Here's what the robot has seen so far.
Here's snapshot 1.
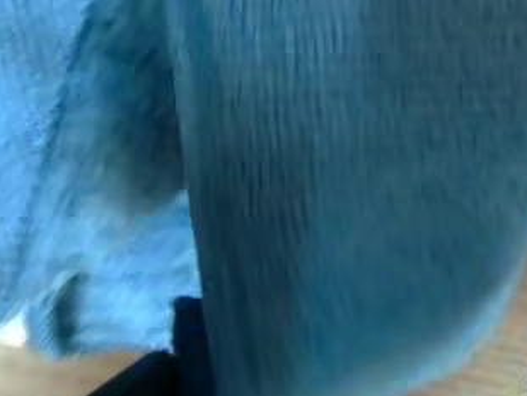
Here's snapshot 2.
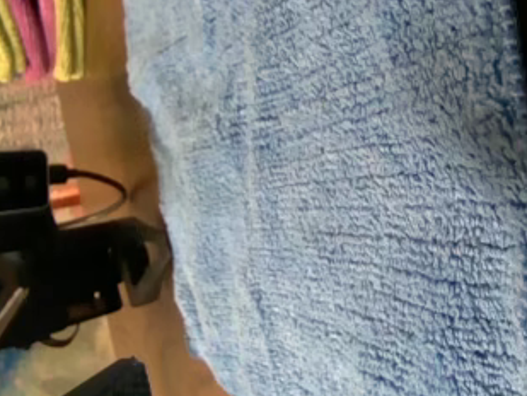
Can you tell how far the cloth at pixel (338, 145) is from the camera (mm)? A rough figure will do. ~140 mm
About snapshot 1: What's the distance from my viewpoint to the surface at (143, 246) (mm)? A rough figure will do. ~128 mm
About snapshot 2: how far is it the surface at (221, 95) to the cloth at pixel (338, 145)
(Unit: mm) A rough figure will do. ~82 mm
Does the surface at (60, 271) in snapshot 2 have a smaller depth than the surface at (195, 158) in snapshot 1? no
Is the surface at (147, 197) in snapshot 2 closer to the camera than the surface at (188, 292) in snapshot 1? no
